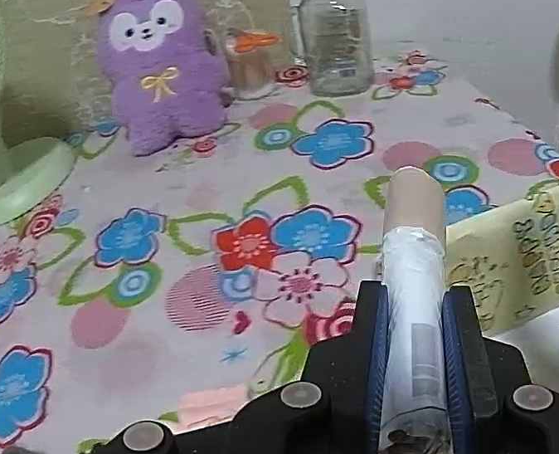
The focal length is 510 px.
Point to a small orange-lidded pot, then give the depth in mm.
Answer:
(255, 66), 598 mm

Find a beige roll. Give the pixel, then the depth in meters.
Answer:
(416, 220), 0.146 meters

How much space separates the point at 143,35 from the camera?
1.766 feet

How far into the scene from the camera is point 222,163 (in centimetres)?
51.8

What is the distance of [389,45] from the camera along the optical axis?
0.678 metres

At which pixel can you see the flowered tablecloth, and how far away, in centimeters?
[138, 332], 36.1 centimeters

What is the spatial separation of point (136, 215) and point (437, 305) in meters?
0.400

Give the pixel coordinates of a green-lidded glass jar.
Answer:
(331,37)

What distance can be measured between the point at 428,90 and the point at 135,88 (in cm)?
33.1

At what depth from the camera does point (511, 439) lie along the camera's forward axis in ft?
0.238

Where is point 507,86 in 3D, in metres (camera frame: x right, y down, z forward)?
(0.378, -0.234, 0.771)

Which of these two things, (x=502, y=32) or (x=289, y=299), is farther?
(x=502, y=32)

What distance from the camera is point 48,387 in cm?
33.6

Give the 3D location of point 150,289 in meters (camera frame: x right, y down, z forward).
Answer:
(-0.103, 0.050, 0.394)

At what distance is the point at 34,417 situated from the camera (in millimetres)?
317

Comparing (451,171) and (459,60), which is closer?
(451,171)

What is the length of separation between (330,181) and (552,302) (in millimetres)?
235

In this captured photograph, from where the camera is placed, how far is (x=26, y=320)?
398 millimetres

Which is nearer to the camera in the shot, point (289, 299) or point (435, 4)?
point (289, 299)

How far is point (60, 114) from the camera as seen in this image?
0.668 meters

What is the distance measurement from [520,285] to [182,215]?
1.009 ft
